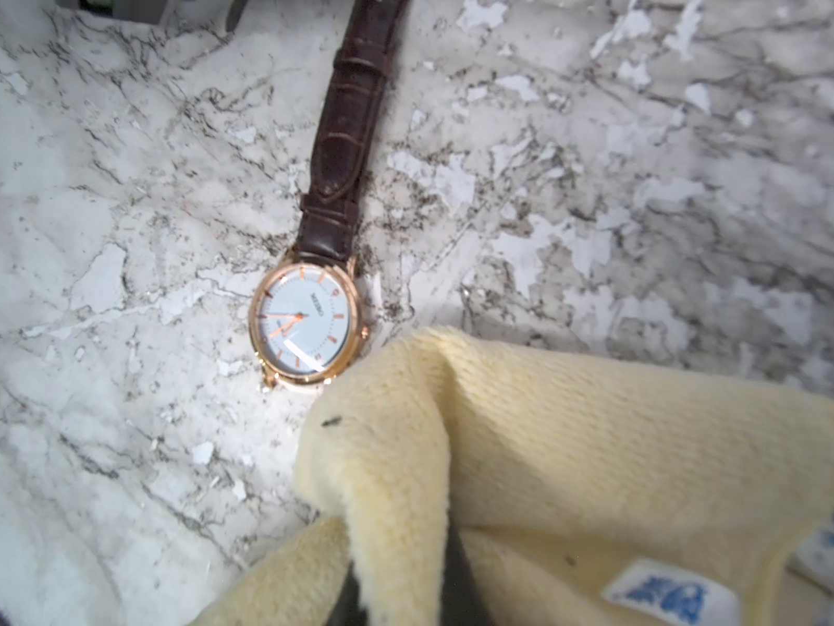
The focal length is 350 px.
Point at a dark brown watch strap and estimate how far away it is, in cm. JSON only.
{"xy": [362, 66], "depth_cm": 11.6}
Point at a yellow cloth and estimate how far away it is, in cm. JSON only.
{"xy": [574, 422], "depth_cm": 9.0}
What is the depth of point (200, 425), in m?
0.12
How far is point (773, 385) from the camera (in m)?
0.09
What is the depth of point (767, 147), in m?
0.10
